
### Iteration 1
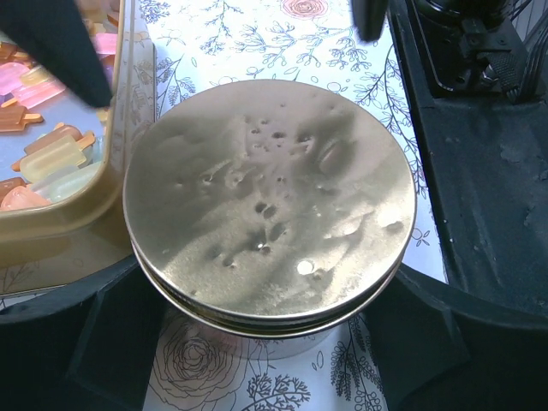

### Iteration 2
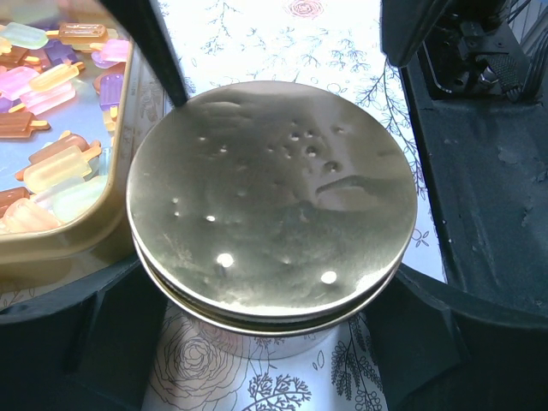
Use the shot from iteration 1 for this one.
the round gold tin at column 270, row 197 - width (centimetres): 7.7
